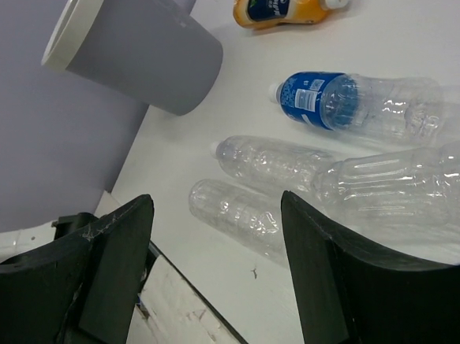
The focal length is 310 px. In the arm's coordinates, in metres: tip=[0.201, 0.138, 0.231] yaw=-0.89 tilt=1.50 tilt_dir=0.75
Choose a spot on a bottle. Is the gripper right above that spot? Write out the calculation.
Bottle: pixel (304, 1)
Going straight down, the gripper lands at: (396, 272)
Error right in the picture: about 0.007 m, after correcting for the viewing angle (in raw pixels, the point is left of the landing spot)
Error up in the picture: about 0.351 m
Picture right, in the arm's axes = (cos(yaw), sin(yaw)) = (cos(-0.89), sin(-0.89)) = (0.629, -0.777)
Picture up, in the arm's axes = (-sin(yaw), cos(yaw)) = (0.777, 0.629)
Move = error right * picture right + error up * picture up = 0.007 * (0.629, -0.777) + 0.351 * (0.777, 0.629) = (0.277, 0.215) m
New position = tip + move = (0.201, 0.138) + (0.277, 0.215) = (0.478, 0.353) m
Distance to move = sqrt(0.277^2 + 0.215^2) = 0.351 m
Lined up (within 0.02 m)? 0.351 >= 0.02, so no
